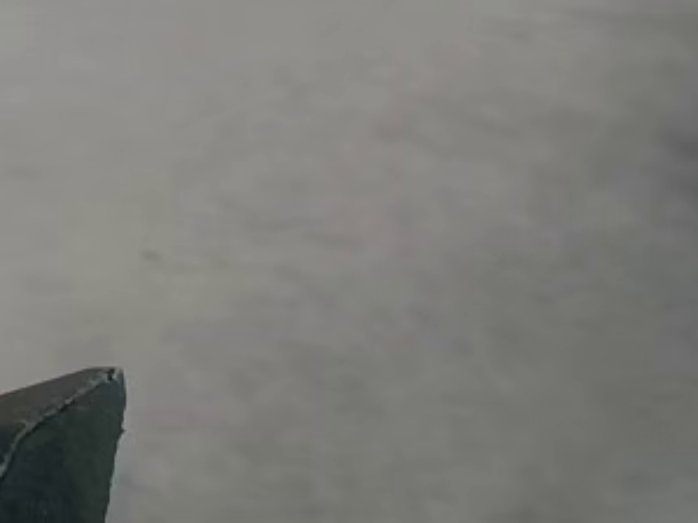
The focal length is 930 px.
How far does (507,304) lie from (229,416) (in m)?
0.056

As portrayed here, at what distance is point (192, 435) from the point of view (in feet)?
0.485

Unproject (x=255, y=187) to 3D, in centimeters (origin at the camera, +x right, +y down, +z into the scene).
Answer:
(-2.0, -1.6, 19.9)

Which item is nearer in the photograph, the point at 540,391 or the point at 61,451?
the point at 61,451

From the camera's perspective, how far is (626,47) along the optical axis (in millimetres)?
241

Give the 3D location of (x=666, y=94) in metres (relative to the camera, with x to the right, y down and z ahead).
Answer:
(0.075, -0.040, 0.224)

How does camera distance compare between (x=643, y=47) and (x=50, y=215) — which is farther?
(x=643, y=47)

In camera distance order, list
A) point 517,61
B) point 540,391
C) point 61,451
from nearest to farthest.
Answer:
point 61,451 < point 540,391 < point 517,61

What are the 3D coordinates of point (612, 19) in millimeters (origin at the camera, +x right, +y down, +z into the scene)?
(71, -65, 253)

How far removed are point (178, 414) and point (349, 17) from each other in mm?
145

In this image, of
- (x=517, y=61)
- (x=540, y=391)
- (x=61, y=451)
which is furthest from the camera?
(x=517, y=61)

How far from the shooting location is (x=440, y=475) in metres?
0.142

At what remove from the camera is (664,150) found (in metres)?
0.207

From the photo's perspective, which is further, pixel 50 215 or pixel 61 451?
pixel 50 215

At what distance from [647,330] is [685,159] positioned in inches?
2.16

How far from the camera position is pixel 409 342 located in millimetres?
164

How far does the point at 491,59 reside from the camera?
23.8 centimetres

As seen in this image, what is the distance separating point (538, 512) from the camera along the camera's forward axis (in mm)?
137

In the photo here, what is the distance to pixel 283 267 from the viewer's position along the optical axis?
0.590 ft

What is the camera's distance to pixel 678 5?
0.260m

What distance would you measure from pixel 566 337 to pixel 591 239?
0.028 m

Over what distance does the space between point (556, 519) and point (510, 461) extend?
0.040ft

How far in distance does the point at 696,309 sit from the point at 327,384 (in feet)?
0.229
